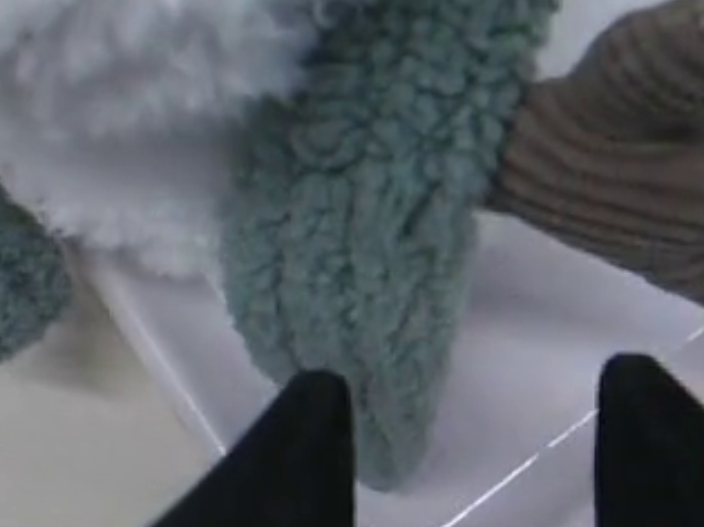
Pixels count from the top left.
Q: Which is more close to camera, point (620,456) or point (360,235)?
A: point (620,456)
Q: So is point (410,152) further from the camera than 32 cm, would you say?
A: no
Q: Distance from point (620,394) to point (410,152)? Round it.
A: 4 cm
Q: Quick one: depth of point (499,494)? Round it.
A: 24 cm
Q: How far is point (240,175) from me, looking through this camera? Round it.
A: 15 cm
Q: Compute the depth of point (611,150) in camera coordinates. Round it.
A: 12 cm
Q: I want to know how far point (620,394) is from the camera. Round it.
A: 10 cm
